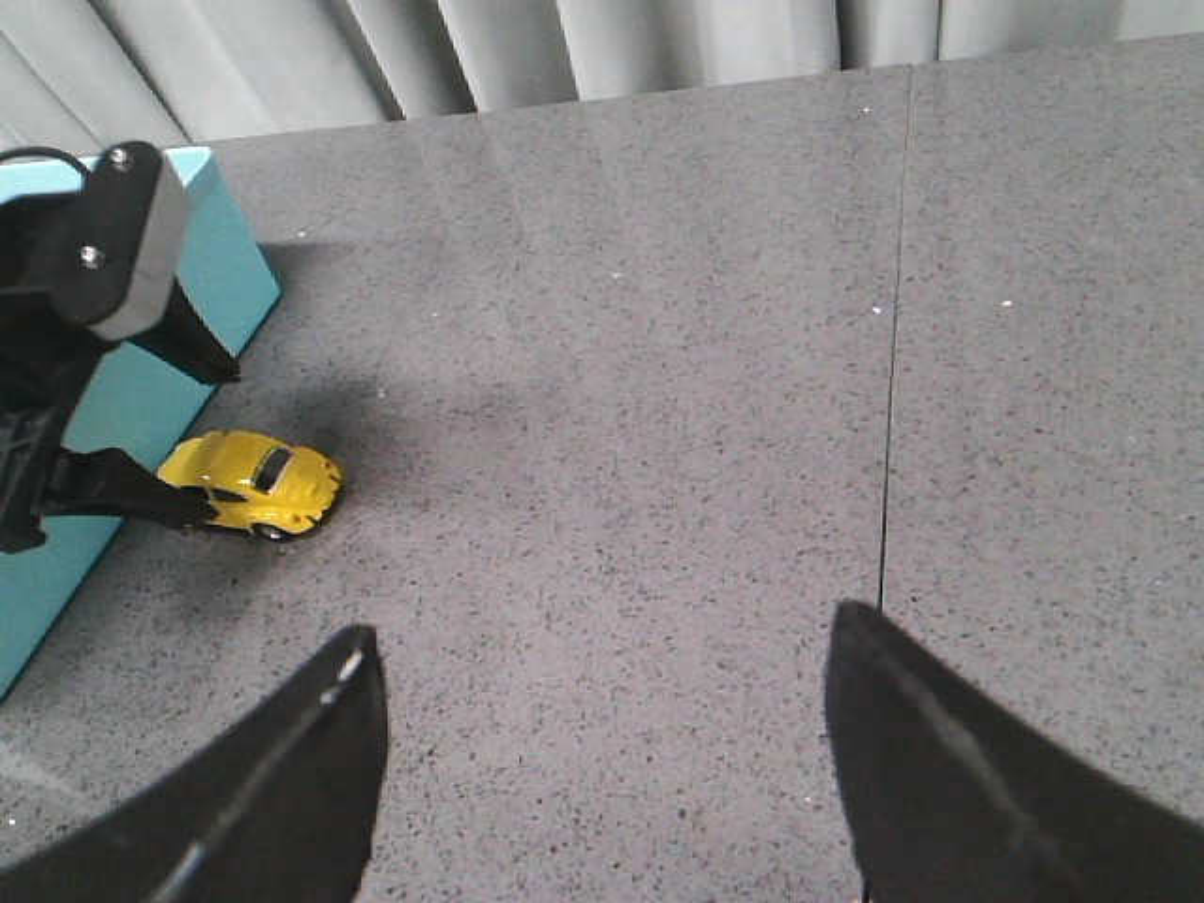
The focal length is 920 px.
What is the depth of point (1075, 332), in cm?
42.3
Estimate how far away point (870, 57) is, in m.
0.62
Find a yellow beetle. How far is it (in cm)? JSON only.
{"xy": [269, 488], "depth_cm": 44.0}
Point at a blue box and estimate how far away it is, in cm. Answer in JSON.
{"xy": [140, 403], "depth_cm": 49.5}
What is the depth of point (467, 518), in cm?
43.8
